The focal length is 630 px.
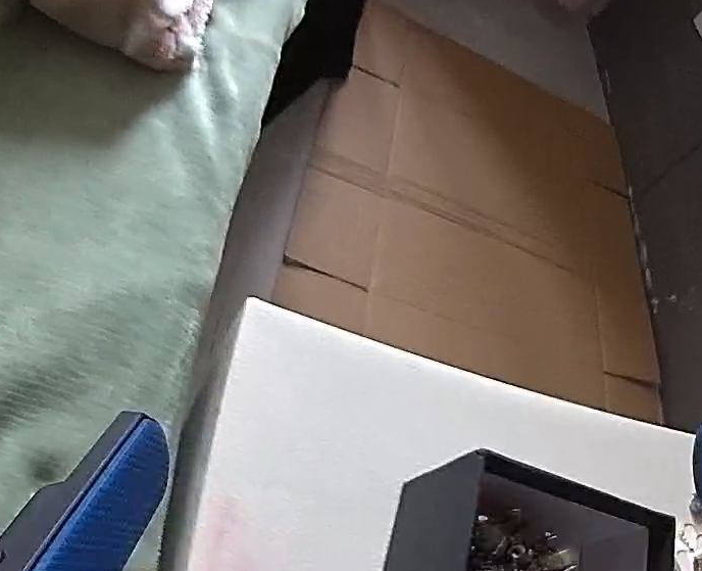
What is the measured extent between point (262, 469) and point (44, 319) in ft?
0.331

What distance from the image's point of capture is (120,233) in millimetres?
255

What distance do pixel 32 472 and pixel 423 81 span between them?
1.086 meters

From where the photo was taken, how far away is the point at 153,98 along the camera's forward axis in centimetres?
29.7

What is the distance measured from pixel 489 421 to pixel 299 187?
0.665 meters

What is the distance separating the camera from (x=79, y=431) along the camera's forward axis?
21.1 centimetres

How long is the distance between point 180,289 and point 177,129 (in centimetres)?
8.8

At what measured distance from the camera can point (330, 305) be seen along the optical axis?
2.725 feet

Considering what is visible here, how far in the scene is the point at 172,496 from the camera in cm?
23.3

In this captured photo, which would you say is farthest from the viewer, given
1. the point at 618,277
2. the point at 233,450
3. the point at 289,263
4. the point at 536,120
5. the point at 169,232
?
the point at 536,120

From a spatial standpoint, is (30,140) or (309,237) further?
(309,237)

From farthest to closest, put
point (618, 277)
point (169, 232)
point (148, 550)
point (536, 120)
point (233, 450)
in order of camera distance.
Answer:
point (536, 120) → point (618, 277) → point (169, 232) → point (233, 450) → point (148, 550)

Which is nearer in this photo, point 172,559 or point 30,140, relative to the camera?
point 172,559

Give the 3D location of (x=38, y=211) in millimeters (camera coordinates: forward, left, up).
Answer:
(241, 133, 28)

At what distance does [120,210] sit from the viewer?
0.261m

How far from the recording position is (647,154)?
121.9 cm

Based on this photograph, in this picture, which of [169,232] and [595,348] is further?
[595,348]

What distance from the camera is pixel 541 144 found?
1208 mm

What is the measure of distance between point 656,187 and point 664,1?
517mm

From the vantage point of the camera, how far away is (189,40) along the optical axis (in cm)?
30.6

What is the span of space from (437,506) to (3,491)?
155 mm

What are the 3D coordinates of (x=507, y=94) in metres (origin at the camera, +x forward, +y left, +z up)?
(1.246, -0.325, 0.400)

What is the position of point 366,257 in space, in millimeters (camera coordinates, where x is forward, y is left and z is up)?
(893, -22, 39)
